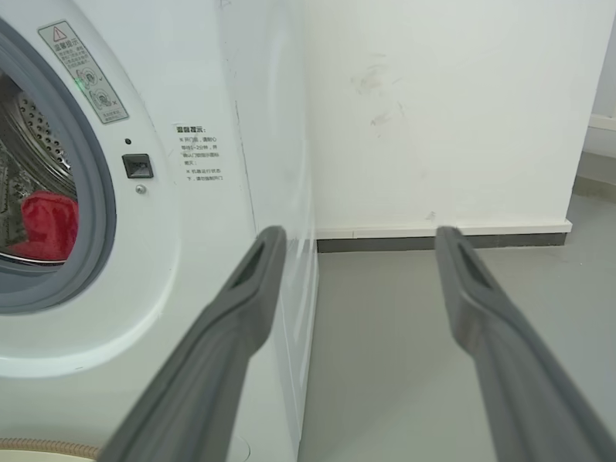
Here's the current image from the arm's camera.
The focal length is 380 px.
how far away is the spot at pixel (444,186) from the camera in this shot
Answer:
approx. 95.4 centimetres
So is the spot at pixel (28,382) further from the camera than 39 centimetres, would you say?
Answer:
yes
Estimate how far from the lens the spot at pixel (175,170) is.
Answer:
approx. 33.5 centimetres
Would the spot at pixel (522,455) be more than 2.9 centimetres from the camera in this shot?
Answer:
yes
Say whether the spot at pixel (591,197) is located less than 90 centimetres from the camera that shot this.
Answer:
no
Which is closest to the camera between the spot at pixel (506,114) and the spot at pixel (354,402)?
Answer:
the spot at pixel (354,402)
